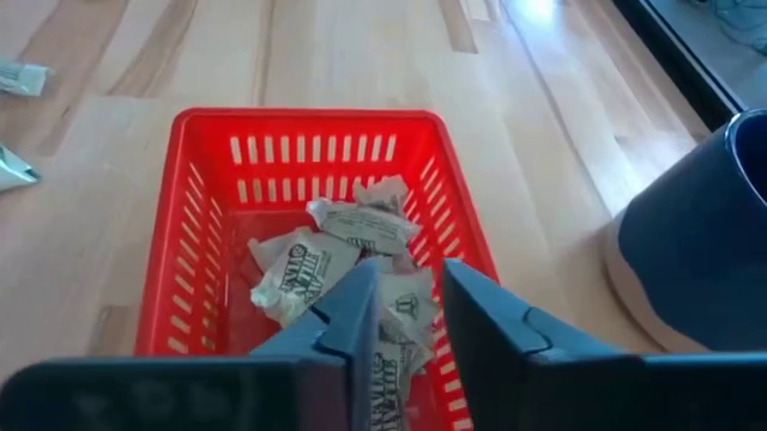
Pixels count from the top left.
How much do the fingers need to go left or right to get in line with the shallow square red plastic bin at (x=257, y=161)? 6.7 cm left
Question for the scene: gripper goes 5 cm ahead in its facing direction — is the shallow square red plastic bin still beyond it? Yes
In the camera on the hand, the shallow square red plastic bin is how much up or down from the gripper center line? 1.6 cm up
